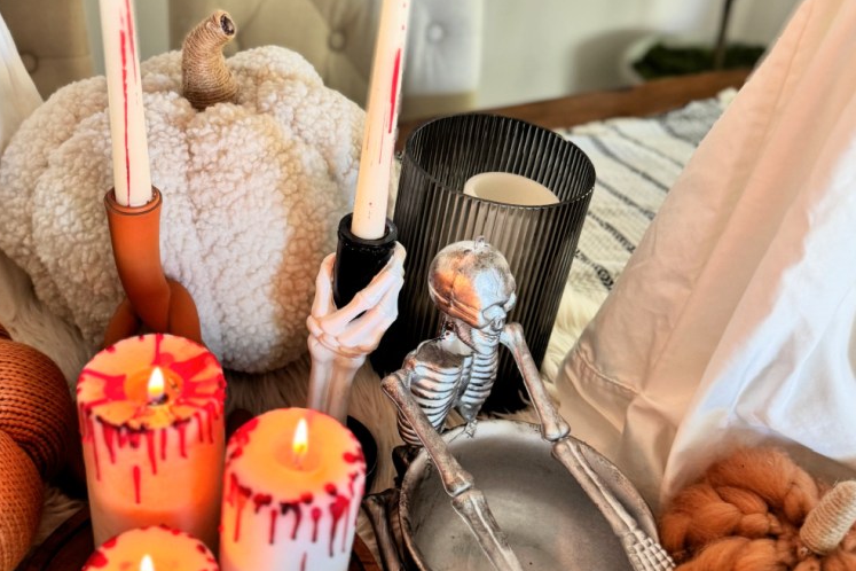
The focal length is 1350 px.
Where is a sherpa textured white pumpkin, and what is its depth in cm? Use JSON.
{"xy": [210, 182], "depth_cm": 104.4}
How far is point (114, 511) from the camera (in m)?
0.881
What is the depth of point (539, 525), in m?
1.020
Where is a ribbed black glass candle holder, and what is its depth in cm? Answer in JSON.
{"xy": [493, 221], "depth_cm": 103.4}
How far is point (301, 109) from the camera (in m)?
1.107
